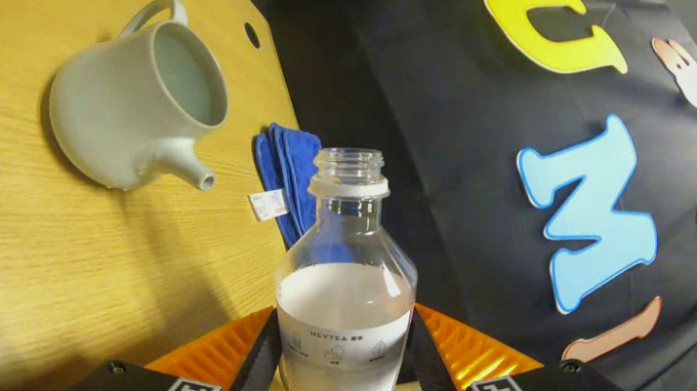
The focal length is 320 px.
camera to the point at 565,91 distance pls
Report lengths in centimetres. Roughly 45.8 centimetres.
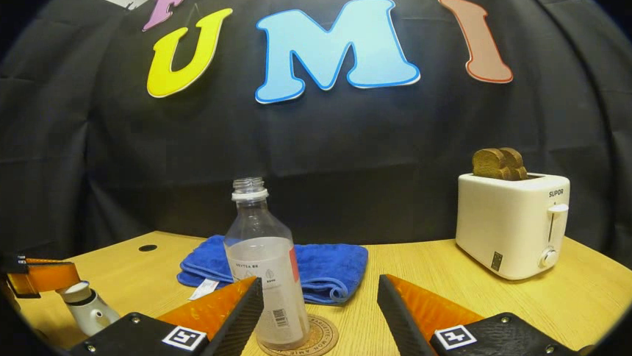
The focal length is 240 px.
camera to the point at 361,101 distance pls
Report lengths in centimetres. Roughly 43.5 centimetres.
